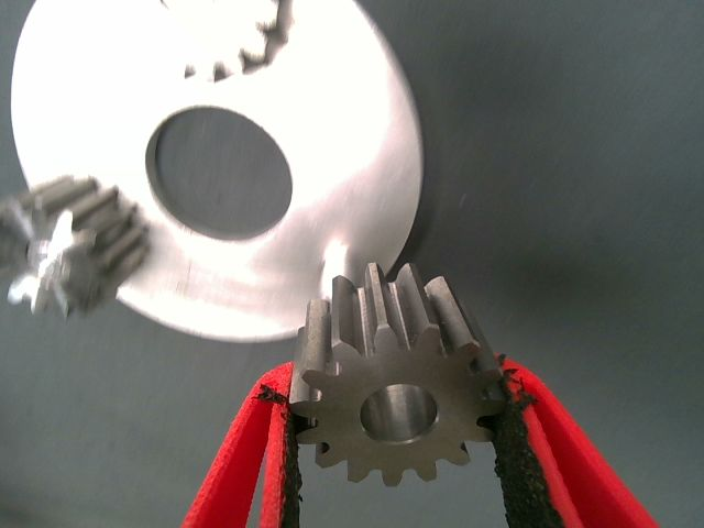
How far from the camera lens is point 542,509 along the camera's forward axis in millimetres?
64

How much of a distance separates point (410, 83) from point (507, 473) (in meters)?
0.111

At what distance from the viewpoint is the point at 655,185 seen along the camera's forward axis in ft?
0.482

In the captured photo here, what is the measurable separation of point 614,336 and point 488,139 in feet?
0.343

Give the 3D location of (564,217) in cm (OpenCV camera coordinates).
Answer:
(7.5, -1.5, 15.4)

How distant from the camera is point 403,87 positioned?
0.127 meters

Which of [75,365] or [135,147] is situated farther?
[75,365]

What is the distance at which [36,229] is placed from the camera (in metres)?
0.124

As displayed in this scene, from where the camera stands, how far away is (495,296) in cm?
17.1

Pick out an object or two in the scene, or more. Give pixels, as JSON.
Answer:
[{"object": "smaller gear", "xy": [391, 385]}]

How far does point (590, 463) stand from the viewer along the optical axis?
0.064 meters

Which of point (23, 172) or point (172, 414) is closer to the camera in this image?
point (23, 172)

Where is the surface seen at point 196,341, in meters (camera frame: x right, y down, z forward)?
(-0.072, 0.037, 0.187)

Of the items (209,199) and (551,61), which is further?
(209,199)

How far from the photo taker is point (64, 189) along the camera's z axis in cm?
13.1

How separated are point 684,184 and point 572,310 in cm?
6.0

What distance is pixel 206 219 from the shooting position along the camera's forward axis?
0.157 metres

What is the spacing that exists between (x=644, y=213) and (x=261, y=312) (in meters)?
0.148
